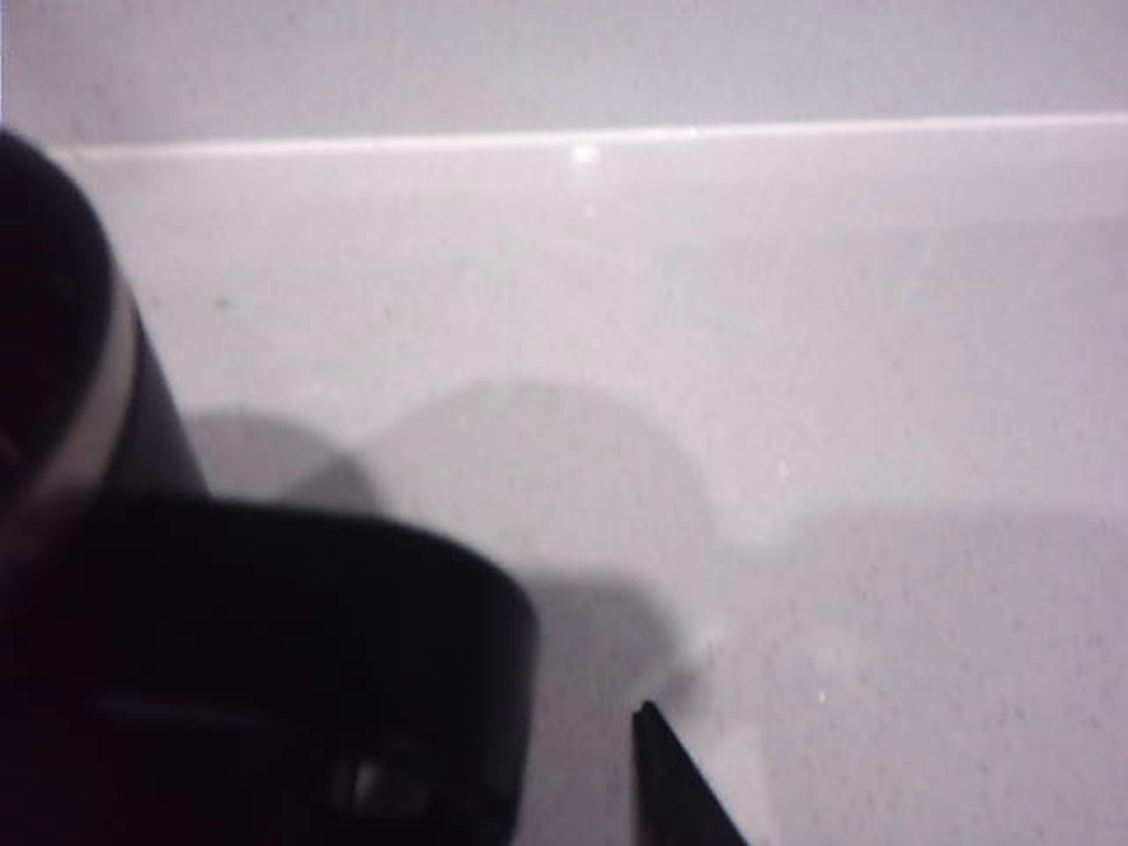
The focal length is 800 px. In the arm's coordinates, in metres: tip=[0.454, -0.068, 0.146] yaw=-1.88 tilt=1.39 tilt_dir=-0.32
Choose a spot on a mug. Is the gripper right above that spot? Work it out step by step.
Mug: pixel (230, 670)
Where the gripper would land: below the picture
Gap right in the picture ~ -0.016 m
Gap up in the picture ~ -0.018 m (measured parallel to the ground, though from here the point appears above the landing spot)
Picture right, in the arm's axes = (cos(yaw), sin(yaw)) = (cos(-1.88), sin(-1.88)) = (-0.304, -0.953)
Picture up, in the arm's axes = (-sin(yaw), cos(yaw)) = (0.953, -0.304)
Move = gap right * picture right + gap up * picture up = -0.016 * (-0.304, -0.953) + (-0.018) * (0.953, -0.304) = (-0.012, 0.021) m
Goal = tip + move = (0.454, -0.068) + (-0.012, 0.021) = (0.442, -0.047) m
Length of the move = sqrt((-0.012)**2 + 0.021**2) = 0.024 m
Lined up (within 0.02 m)? 0.024 >= 0.02, so no
